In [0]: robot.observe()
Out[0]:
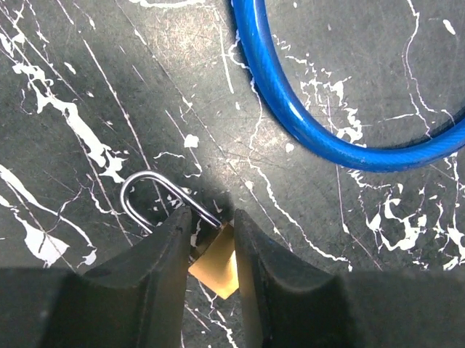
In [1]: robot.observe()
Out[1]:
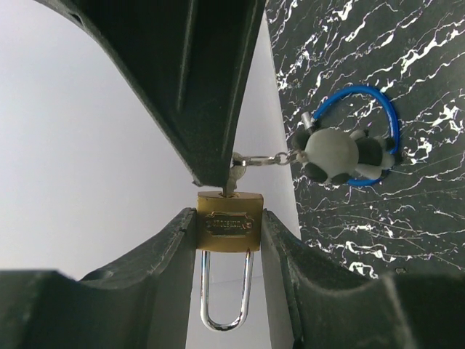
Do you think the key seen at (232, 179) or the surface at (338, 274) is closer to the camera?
The surface at (338, 274), it seems.
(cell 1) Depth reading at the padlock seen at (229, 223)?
138 mm.
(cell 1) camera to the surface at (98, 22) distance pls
The surface at (98, 22) sits about 102 mm away.
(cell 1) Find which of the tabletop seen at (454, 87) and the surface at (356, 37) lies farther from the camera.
the surface at (356, 37)
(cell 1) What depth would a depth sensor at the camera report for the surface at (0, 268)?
593 mm or so.
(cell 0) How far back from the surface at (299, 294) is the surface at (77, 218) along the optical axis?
93 mm.
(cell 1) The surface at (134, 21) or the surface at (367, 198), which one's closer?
It looks like the surface at (134, 21) is nearer.
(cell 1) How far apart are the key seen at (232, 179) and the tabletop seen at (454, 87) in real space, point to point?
My estimate is 397 mm.
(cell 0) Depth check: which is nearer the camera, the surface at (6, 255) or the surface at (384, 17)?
The surface at (6, 255) is in front.
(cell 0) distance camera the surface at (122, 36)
I'd estimate 122 mm.
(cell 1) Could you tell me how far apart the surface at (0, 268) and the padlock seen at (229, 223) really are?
Straight line: 655 mm.
